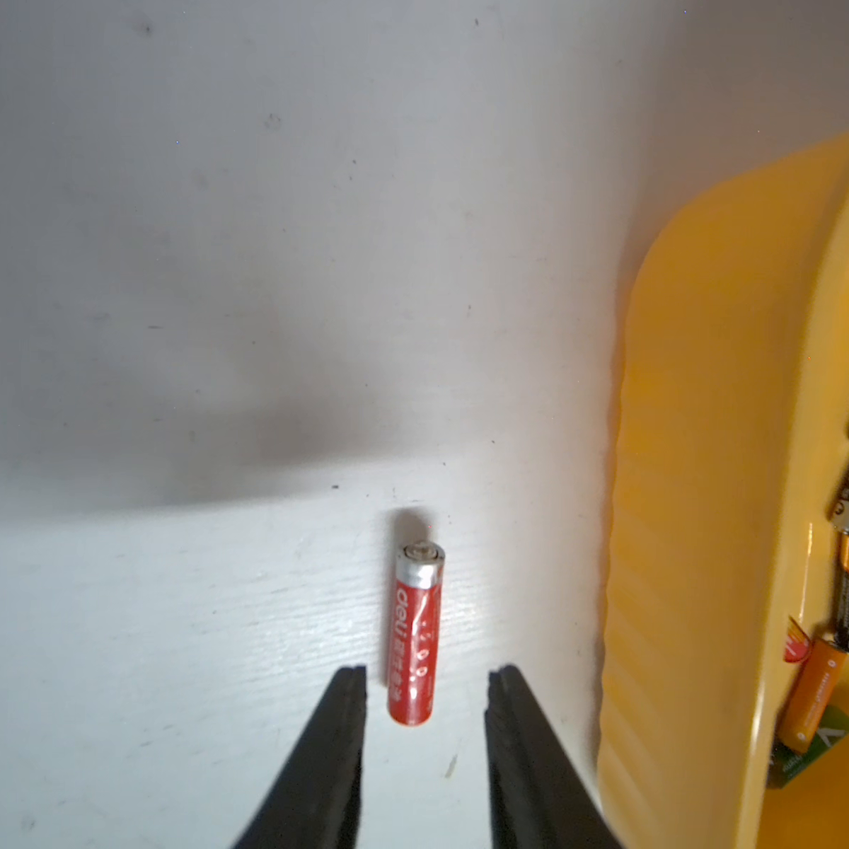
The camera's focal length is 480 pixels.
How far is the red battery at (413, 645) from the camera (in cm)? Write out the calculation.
Real size ≈ 5.0 cm
Edge pixels: (407, 726), (421, 541)
Size in the image = √((421 - 407)² + (726 - 541)²) = 186 px
Depth = focal length · real size / size in the image = 480 · 5.0 / 186 = 12.9 cm
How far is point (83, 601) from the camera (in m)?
0.114
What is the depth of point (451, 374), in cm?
13.1
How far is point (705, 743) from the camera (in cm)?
11.0
